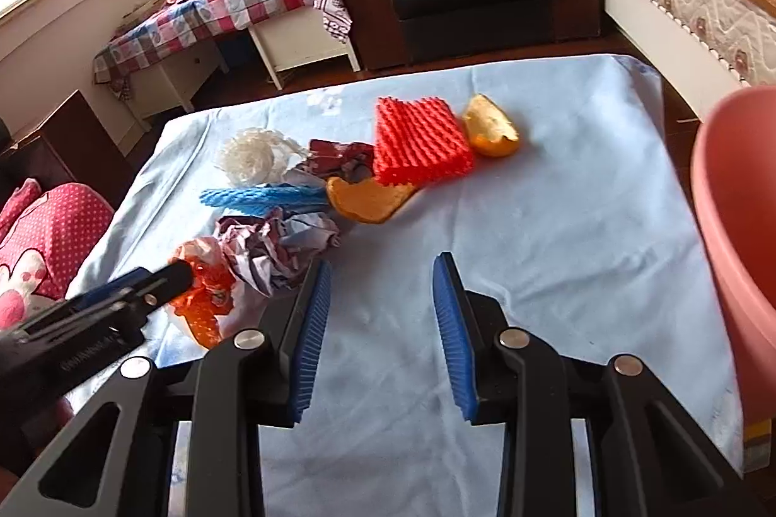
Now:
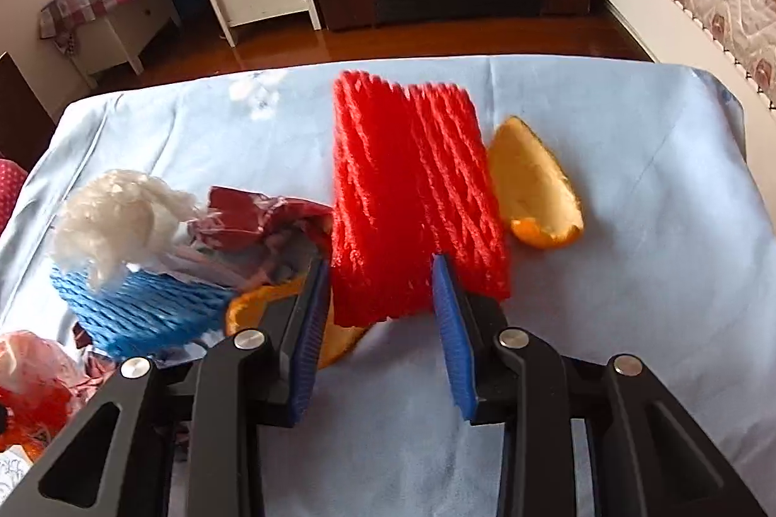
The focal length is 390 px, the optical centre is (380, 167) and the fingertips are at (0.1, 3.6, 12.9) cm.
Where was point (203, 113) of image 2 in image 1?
[288, 116]
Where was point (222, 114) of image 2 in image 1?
[302, 115]
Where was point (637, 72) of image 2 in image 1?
[569, 62]
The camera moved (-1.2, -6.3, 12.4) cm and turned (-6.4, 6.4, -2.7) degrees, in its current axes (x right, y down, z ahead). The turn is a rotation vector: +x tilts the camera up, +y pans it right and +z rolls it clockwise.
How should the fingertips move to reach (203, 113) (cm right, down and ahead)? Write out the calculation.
Same point in image 1: (288, 116)
Lens distortion: small
Corrected for the turn = (288, 116) rotated by (6.4, -6.4, 2.7) degrees = (242, 63)
Parallax in y = 63 − 113 = -50 px
Pixels from centre = 63 − 167 = -104 px
Depth = (focal length × move down − pixels from centre × move ahead) / parallax = (390 × (-6.3) − (-104) × 12.4) / (-50) = (-2457 − (-1289.6)) / (-50) = -1167.4 / (-50) = 23.3 cm
Right of the camera ≈ -11.6 cm
Down from the camera ≈ -3.5 cm
From the fingertips = (right, down, depth) − fingertips = (-11.6, -3.5, 23.3) − (0.1, 3.6, 12.9) = (-11.7, -7.1, 10.4) cm
Would closing now pinch that exact spot? no
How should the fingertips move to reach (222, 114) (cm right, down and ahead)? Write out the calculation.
Same point in image 1: (302, 115)
Lens distortion: small
Corrected for the turn = (302, 115) rotated by (6.4, -6.4, 2.7) degrees = (257, 63)
Parallax in y = 63 − 114 = -51 px
Pixels from centre = 63 − 167 = -104 px
Depth = (focal length × move down − pixels from centre × move ahead) / parallax = (390 × (-6.3) − (-104) × 12.4) / (-51) = (-2457 − (-1289.6)) / (-51) = -1167.4 / (-51) = 22.9 cm
Right of the camera ≈ -10.0 cm
Down from the camera ≈ -3.3 cm
From the fingertips = (right, down, depth) − fingertips = (-10.0, -3.3, 22.9) − (0.1, 3.6, 12.9) = (-10.1, -6.9, 10.0) cm
Would closing now pinch that exact spot? no
